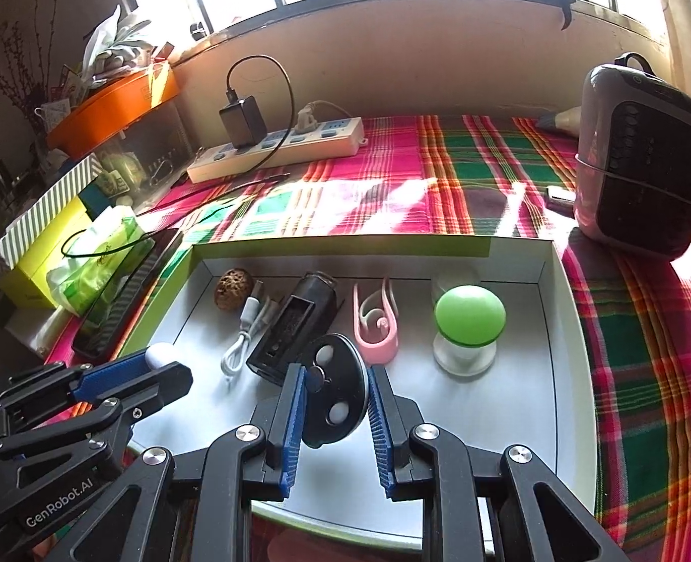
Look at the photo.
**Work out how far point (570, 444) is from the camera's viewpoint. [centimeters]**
The depth is 9.0 cm.

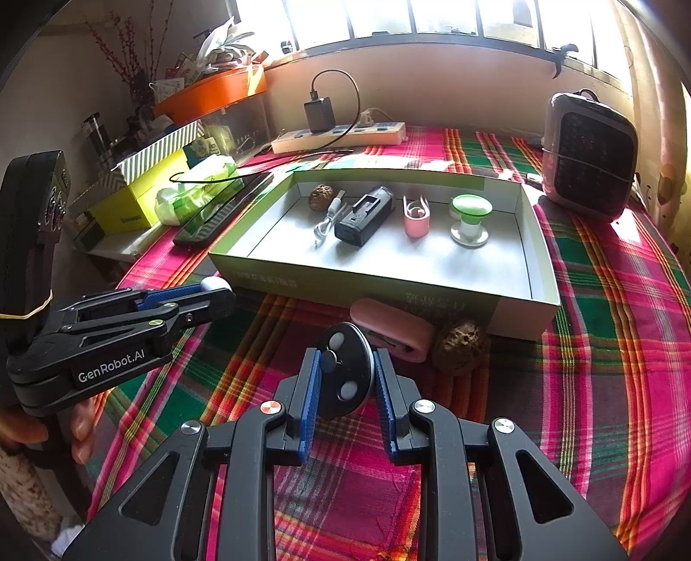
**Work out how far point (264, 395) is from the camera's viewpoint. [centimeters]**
The depth is 14.5 cm.

